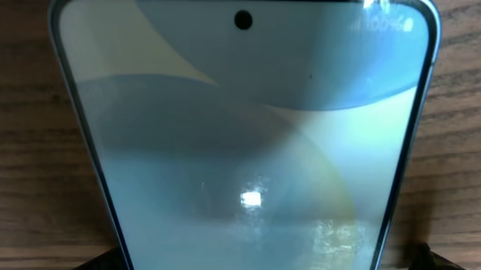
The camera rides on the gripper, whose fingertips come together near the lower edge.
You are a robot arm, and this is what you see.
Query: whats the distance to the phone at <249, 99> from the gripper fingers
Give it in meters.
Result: It measures 0.057 m.
